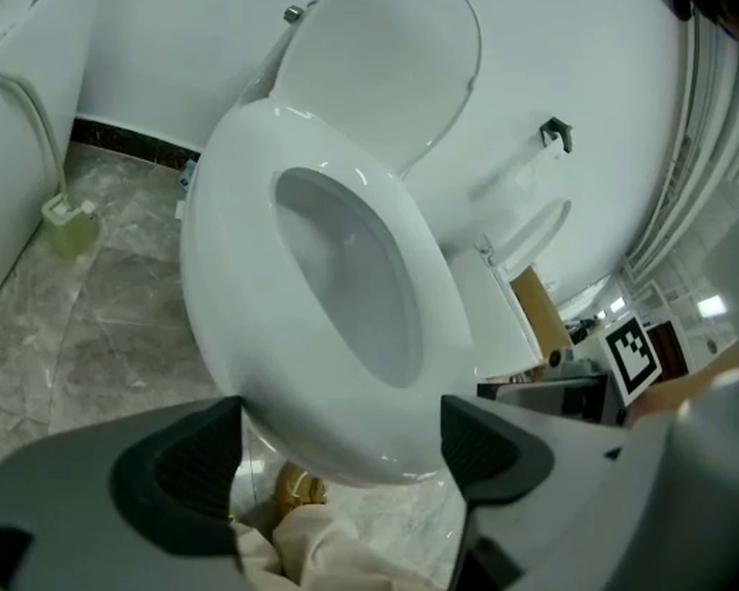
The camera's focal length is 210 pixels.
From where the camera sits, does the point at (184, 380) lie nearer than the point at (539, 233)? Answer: Yep.
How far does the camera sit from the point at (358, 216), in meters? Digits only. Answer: 0.359
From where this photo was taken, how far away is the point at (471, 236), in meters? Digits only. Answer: 1.255
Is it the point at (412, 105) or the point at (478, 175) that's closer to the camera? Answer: point at (412, 105)
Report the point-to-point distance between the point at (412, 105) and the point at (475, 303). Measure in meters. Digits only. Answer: 0.869
